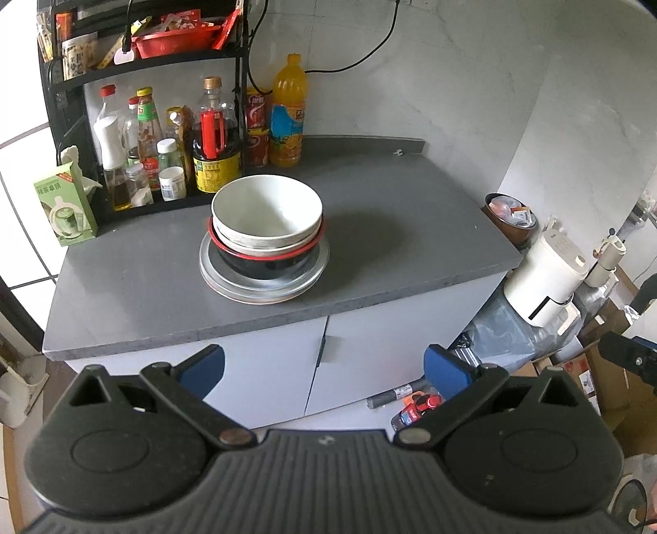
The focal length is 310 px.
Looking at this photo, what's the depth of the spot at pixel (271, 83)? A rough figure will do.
63 cm

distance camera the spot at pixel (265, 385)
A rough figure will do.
65 cm

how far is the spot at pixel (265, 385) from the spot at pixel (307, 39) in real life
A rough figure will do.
81 cm

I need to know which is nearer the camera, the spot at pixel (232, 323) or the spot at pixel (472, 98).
the spot at pixel (232, 323)

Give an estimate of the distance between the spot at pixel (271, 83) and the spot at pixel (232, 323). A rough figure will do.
57 cm

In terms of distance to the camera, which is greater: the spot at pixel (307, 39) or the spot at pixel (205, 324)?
the spot at pixel (307, 39)

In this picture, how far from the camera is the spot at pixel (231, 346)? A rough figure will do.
48 cm

